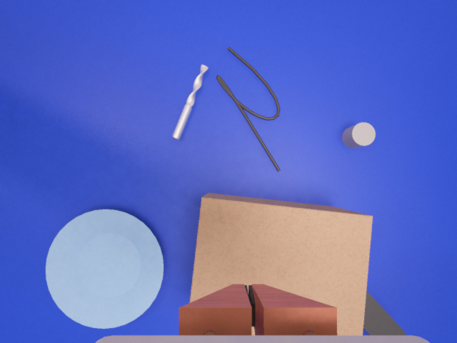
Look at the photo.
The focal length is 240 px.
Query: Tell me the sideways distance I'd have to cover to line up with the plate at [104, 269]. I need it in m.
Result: 0.172m left
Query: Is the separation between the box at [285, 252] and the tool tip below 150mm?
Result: Yep
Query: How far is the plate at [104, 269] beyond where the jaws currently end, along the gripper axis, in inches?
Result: 6.8in
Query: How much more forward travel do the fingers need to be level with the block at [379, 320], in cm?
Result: 15.5cm
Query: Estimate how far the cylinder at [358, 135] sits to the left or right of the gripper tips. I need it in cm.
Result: 15.0cm right
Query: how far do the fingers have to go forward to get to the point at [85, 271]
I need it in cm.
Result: 17.3cm
